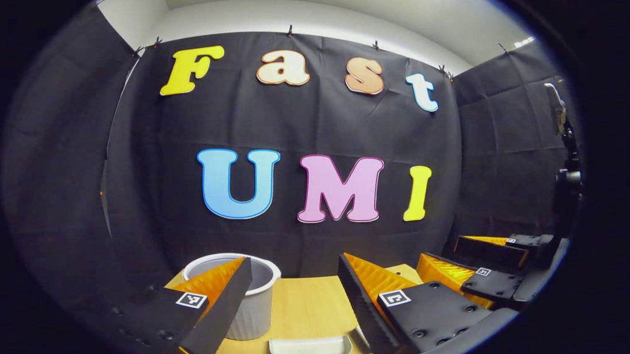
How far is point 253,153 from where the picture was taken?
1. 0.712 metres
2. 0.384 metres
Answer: 1
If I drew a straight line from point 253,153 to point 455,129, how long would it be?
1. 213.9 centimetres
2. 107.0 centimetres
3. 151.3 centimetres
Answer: 2
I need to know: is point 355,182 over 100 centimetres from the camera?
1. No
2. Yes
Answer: 1
